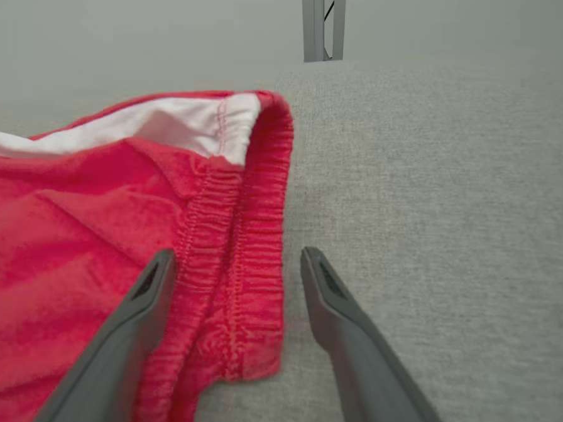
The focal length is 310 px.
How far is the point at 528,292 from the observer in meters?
0.110

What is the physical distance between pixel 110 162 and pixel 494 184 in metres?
0.170

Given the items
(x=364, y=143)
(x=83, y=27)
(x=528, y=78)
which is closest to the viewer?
(x=364, y=143)

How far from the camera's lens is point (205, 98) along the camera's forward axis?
0.121 metres

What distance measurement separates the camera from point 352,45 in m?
0.568

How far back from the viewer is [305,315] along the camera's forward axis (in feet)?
0.353

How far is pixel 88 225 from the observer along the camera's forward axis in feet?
0.388

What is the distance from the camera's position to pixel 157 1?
521 millimetres

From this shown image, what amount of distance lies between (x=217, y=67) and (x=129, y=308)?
23.81 inches

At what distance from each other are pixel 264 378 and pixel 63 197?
0.117 m

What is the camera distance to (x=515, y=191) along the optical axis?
0.143 m

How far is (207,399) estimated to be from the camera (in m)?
0.090

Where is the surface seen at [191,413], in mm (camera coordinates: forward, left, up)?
(84, 26, -59)

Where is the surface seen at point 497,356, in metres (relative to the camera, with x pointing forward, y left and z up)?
(0.096, -0.063, -0.043)

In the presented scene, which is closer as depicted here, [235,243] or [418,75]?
[235,243]

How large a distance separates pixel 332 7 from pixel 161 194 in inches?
21.04

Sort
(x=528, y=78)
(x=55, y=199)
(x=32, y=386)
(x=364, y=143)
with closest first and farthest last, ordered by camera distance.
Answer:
(x=32, y=386), (x=55, y=199), (x=364, y=143), (x=528, y=78)

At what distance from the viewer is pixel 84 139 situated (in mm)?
143

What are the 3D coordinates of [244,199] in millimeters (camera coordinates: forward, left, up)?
(117, 14, 4)

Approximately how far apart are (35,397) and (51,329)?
0.022 m

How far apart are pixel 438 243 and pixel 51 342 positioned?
0.146 meters

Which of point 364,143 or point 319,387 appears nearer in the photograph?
point 319,387

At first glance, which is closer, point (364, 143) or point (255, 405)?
point (255, 405)
